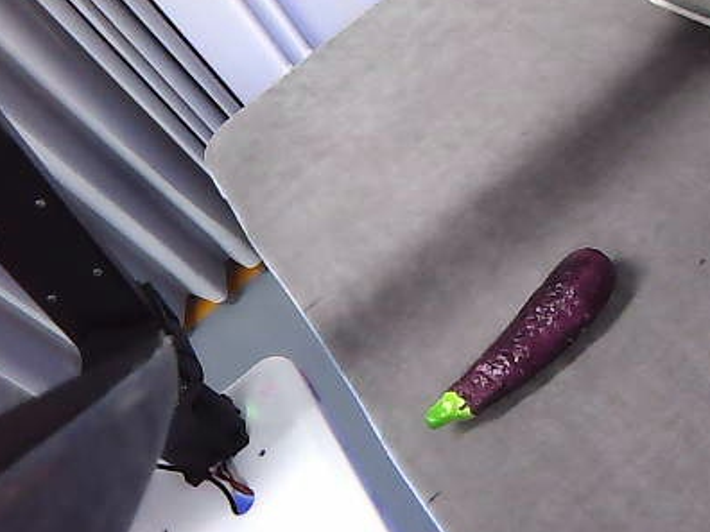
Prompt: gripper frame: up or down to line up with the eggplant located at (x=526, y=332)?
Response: down

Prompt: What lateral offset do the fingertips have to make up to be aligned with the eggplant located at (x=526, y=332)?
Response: right by 44 millimeters

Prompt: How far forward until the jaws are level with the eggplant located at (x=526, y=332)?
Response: approx. 370 millimeters

